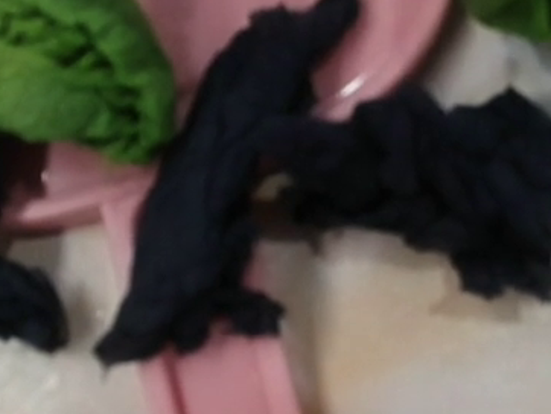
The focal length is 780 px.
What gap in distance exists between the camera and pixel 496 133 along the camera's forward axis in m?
0.11

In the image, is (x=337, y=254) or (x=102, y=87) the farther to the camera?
(x=337, y=254)

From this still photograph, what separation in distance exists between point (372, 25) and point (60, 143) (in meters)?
0.06

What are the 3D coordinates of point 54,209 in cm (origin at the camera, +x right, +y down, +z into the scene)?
(-3.5, 0.0, 12.0)

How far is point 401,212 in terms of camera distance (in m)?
0.10

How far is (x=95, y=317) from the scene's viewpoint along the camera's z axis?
0.407 ft

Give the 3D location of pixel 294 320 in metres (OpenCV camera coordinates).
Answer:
(0.003, 0.018, 0.121)

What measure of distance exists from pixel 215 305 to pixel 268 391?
0.058ft

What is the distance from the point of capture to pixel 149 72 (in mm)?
104

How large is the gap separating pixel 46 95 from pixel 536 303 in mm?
79

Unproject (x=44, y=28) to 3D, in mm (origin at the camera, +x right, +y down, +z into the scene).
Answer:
(-31, -24, 100)

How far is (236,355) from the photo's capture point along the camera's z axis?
0.12 metres

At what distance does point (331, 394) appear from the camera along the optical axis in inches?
4.64

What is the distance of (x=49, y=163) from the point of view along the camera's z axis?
124 mm

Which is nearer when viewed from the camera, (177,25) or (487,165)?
(487,165)

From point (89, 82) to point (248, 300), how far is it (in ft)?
0.12

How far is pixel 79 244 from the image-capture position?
0.13 meters

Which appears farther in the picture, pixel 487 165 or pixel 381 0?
pixel 381 0

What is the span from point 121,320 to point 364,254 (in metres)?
0.04

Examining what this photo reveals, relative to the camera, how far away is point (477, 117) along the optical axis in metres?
0.11

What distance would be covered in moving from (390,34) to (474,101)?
0.02m
